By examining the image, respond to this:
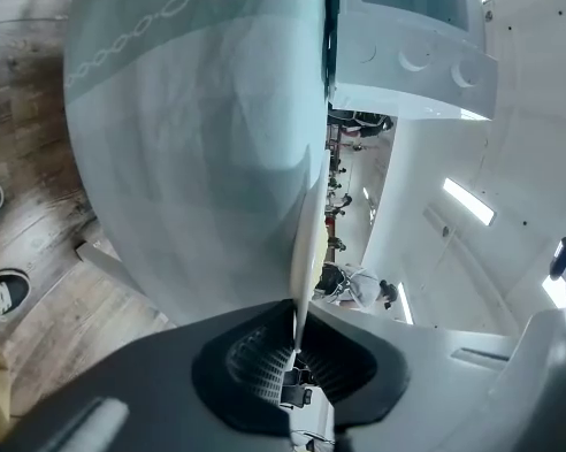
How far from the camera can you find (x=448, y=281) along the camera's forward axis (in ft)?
8.219

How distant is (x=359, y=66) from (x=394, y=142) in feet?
13.269

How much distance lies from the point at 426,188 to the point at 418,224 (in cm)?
105.2

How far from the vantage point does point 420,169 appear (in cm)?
315.6

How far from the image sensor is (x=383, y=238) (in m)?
4.388

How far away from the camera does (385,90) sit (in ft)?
0.527

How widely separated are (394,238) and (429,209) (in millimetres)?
1254

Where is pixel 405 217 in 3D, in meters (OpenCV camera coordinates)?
(3.173, -0.182, 3.876)

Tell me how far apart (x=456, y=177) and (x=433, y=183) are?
2.154 feet

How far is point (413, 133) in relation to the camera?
2.823m

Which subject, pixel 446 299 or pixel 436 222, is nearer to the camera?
pixel 446 299

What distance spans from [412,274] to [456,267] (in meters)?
1.564

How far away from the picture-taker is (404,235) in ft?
13.554

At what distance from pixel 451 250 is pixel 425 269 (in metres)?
0.988

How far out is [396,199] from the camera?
372.2 centimetres

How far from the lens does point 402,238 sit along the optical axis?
4206 millimetres

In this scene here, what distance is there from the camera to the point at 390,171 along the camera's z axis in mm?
3426

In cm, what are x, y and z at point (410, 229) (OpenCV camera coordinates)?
(341.3, 12.8, 398.2)

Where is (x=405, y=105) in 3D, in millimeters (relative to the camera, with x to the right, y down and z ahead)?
(209, -209, 217)
